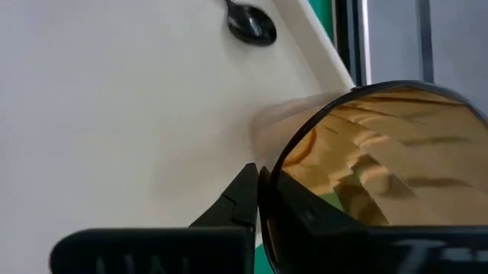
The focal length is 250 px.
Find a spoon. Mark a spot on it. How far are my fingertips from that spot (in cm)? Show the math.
Where the fingertips would meet: pixel (265, 177), depth ≈ 10.9 cm
Spoon: pixel (252, 23), depth ≈ 22.7 cm
Ahead = object depth - fingertip depth = 22.7 - 10.9 = 11.8 cm
Right of the fingertips ≈ -0.1 cm
Down from the fingertips ≈ -12.0 cm
Straight-line distance = sqrt(ahead^2 + right^2 + down^2) = sqrt(11.8^2 + (-0.1)^2 + (-12.0)^2) = 16.8 cm
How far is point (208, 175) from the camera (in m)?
0.229
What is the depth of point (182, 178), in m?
0.223
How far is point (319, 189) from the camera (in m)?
0.143
